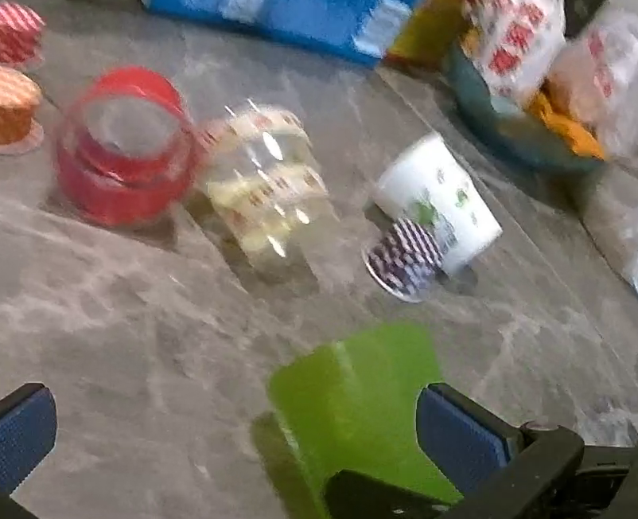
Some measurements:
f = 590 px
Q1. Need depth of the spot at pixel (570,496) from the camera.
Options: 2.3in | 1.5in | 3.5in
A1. 3.5in

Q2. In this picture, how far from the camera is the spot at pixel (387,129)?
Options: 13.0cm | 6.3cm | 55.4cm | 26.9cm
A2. 55.4cm

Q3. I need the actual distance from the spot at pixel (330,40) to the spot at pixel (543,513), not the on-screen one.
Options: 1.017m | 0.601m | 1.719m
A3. 0.601m

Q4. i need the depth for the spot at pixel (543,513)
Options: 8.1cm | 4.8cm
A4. 8.1cm

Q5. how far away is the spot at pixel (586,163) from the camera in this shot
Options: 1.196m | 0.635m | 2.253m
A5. 0.635m

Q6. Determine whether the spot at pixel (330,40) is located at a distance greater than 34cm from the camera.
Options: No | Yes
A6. Yes

